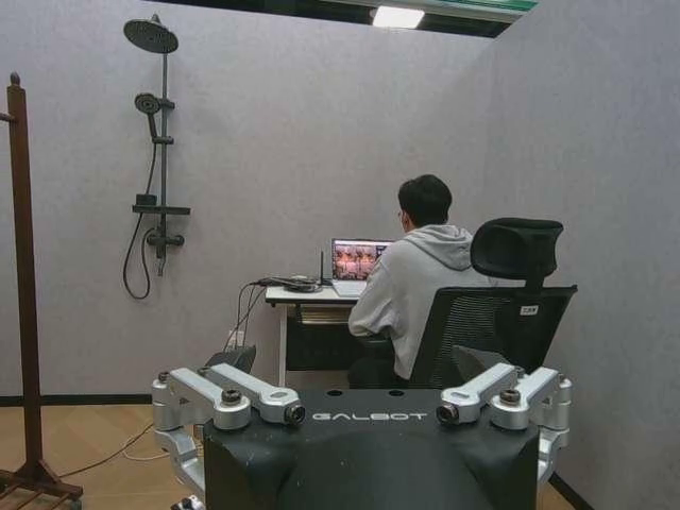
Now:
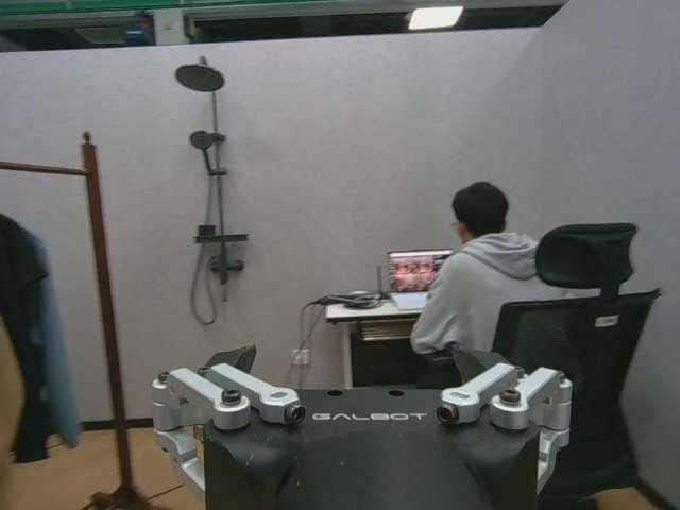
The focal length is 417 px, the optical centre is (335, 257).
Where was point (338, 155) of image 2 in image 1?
[290, 137]
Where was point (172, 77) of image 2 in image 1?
[120, 31]
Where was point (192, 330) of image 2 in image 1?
[122, 304]
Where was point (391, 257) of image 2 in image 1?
[335, 244]
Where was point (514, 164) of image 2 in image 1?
[459, 165]
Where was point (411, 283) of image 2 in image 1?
[352, 271]
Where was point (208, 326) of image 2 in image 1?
[140, 301]
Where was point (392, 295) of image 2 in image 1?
[333, 282]
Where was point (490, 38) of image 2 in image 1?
[447, 41]
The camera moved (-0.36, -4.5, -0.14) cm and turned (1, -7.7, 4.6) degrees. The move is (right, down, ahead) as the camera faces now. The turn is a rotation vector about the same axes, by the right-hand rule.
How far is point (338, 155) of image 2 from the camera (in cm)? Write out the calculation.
Same point in image 1: (290, 137)
Lens distortion: small
Corrected for the turn = (290, 137) rotated by (-1, 7.7, -4.6) degrees = (337, 147)
Parallax in y = 147 − 155 = -8 px, too small to triangulate
Depth ≈ 233.8 cm
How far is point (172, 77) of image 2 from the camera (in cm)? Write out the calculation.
Same point in image 1: (120, 31)
Lens distortion: small
Corrected for the turn = (120, 31) rotated by (-1, 7.7, -4.6) degrees = (173, 68)
Parallax in y = 68 − 77 = -9 px, too small to triangulate
Depth ≈ 228.1 cm
